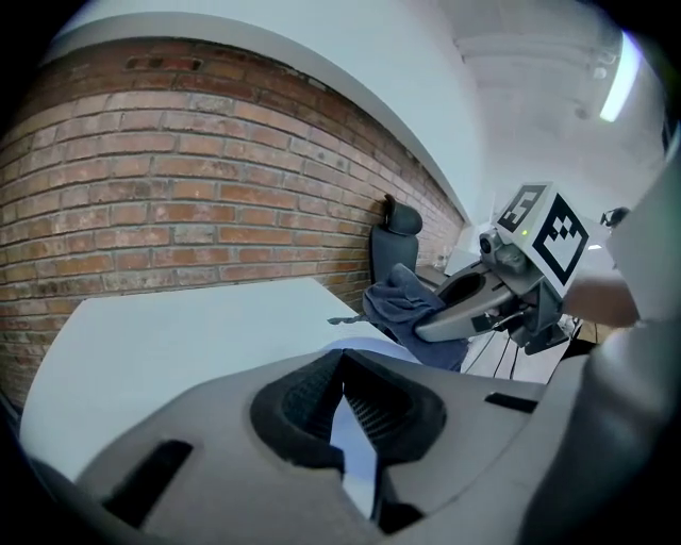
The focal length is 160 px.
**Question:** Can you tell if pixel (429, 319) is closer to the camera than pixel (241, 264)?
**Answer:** yes

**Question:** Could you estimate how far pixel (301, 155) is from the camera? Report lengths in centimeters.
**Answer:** 44.4 centimetres, roughly.

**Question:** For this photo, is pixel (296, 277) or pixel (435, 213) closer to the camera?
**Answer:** Pixel (296, 277), it seems.

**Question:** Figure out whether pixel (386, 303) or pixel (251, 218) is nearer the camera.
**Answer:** Pretty sure it's pixel (386, 303).

